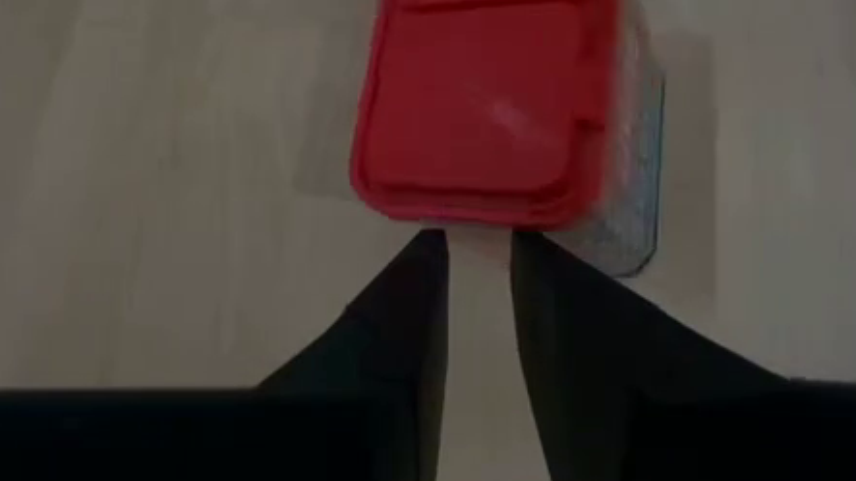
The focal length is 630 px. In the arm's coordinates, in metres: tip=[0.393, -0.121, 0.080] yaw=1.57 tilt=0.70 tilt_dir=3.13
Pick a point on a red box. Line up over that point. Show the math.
Red box: pixel (485, 99)
Spot straight below the gripper: (458, 309)
Gap right in the picture: about 0.000 m
Gap up in the picture: about 0.025 m
Picture right, in the arm's axes = (cos(yaw), sin(yaw)) = (cos(1.57), sin(1.57)) = (0.001, 1.000)
Picture up, in the arm's axes = (-sin(yaw), cos(yaw)) = (-1.000, 0.001)
Move = gap right * picture right + gap up * picture up = 0.000 * (0.001, 1.000) + 0.025 * (-1.000, 0.001) = (-0.025, 0.000) m
New position = tip + move = (0.393, -0.121) + (-0.025, 0.000) = (0.368, -0.121) m
Length of the move = sqrt((-0.025)^2 + 0.000^2) = 0.025 m
Lined up before the move (within 0.02 m)? 0.025 >= 0.02, so no
